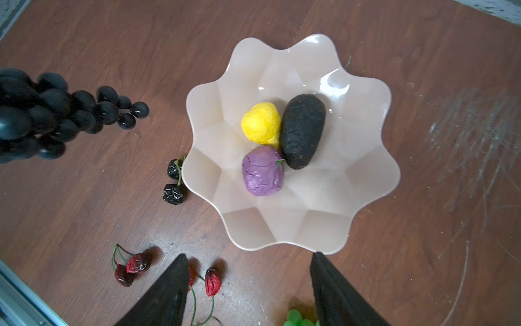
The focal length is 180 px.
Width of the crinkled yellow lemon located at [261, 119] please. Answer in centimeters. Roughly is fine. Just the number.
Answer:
5
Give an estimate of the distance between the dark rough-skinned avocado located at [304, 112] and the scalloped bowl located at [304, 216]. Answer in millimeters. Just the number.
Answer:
119
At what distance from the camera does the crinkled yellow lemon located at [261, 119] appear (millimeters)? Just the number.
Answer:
230
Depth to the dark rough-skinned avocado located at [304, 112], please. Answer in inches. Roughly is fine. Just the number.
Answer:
9
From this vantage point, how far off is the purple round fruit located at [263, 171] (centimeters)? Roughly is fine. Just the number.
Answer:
21
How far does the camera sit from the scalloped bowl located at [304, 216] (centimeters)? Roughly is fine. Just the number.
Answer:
23
